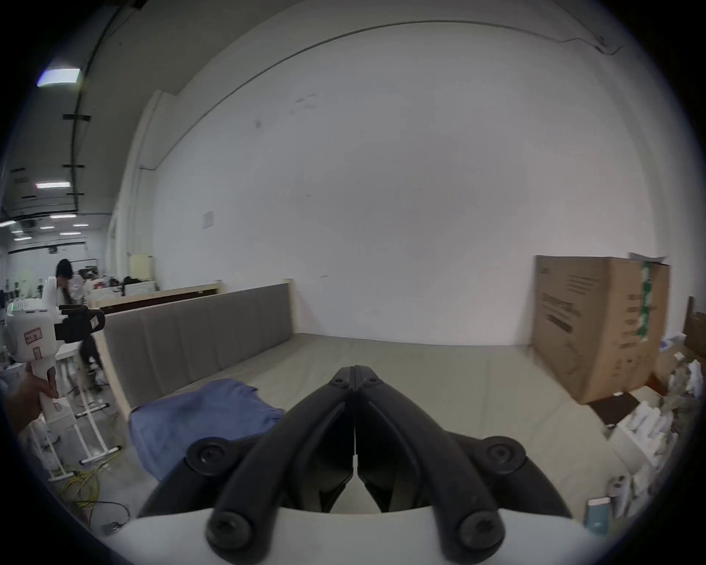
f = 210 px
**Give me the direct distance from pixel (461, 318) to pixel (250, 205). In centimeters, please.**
Approximately 170.4 centimeters

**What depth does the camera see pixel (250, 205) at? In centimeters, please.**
Approximately 149.2 centimeters

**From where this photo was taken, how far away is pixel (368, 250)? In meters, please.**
Approximately 1.197 meters

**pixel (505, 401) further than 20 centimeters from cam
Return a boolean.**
True

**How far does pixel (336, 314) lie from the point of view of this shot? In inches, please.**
Approximately 51.7 inches

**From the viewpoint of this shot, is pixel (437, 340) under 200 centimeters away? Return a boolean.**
True

